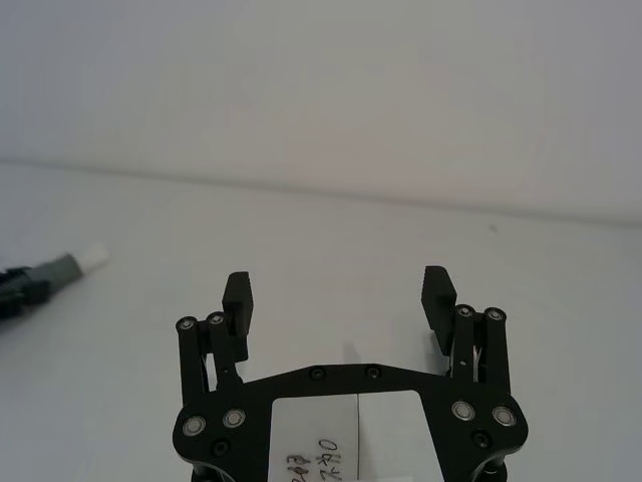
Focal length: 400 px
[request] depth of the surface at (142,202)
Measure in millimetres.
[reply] 487
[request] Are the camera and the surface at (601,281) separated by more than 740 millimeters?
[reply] No.
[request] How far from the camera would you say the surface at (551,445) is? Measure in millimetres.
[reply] 271
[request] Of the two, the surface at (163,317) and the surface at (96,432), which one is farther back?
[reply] surface at (163,317)
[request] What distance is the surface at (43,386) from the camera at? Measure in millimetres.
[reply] 303
